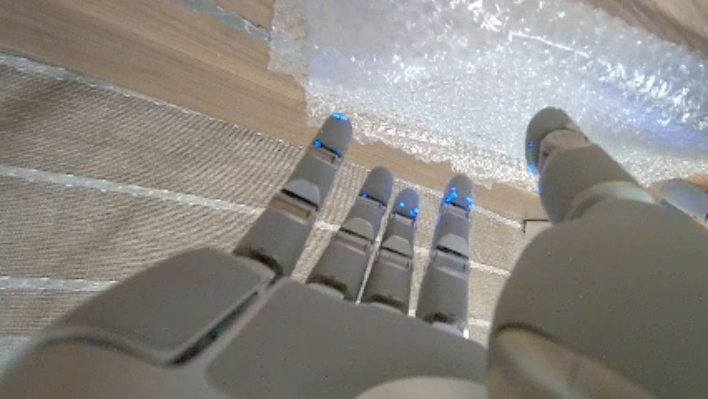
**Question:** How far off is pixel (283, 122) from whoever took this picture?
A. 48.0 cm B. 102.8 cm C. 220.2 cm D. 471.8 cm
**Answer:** A

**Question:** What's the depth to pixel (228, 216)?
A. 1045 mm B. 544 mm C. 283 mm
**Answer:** B

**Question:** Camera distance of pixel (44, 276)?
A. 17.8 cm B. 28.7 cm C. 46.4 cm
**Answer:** C

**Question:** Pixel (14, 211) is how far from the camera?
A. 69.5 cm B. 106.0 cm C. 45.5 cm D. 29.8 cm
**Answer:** C

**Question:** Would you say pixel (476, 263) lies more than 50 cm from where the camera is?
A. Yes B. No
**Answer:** A

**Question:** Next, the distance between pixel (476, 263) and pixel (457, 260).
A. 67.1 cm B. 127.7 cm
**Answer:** A

